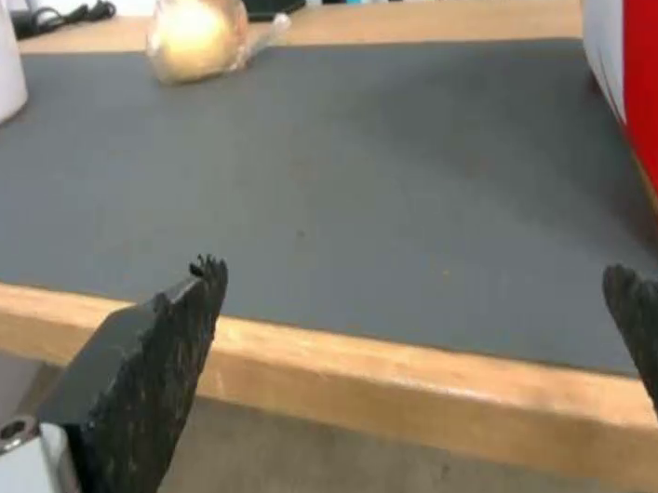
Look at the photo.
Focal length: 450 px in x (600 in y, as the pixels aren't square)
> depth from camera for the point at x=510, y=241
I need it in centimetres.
23.0 cm or so.
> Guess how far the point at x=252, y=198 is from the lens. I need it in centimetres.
Roughly 30.3 cm from the viewpoint.
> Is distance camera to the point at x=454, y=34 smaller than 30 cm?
No
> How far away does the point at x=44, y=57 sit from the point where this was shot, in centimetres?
The camera is 69.5 cm from the point at x=44, y=57.
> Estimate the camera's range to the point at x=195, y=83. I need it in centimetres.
50.5 cm.
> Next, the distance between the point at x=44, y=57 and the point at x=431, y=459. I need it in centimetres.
That's roughly 96.6 cm.
